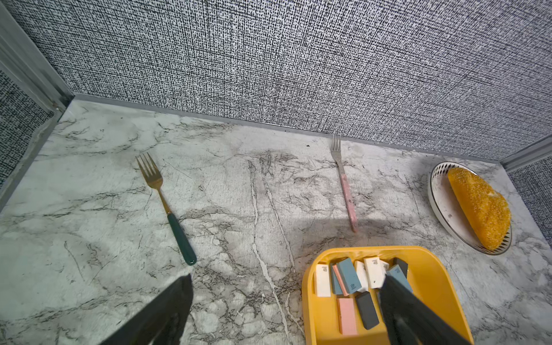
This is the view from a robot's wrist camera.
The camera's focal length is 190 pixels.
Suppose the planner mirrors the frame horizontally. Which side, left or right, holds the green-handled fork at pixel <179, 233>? Right
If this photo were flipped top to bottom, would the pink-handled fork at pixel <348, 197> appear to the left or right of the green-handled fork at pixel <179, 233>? Right
